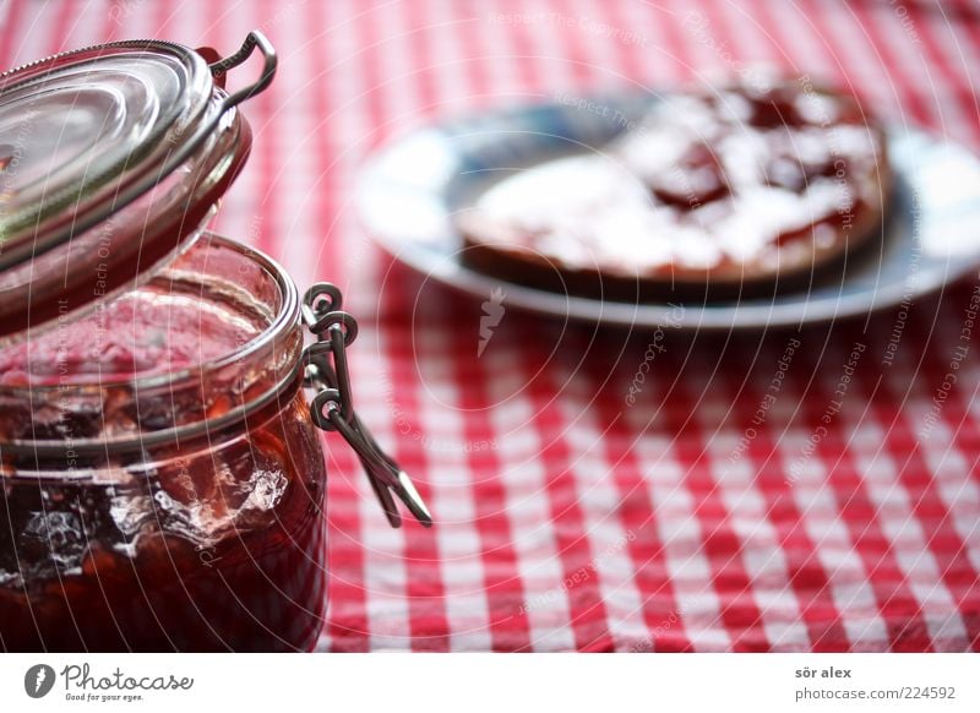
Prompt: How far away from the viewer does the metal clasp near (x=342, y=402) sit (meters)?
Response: roughly 0.364 m

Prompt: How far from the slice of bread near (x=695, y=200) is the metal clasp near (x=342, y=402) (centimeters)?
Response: roughly 17.1 cm

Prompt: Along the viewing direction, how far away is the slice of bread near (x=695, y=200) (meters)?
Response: roughly 0.503 m

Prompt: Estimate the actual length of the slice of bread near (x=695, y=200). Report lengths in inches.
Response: roughly 4.7 in

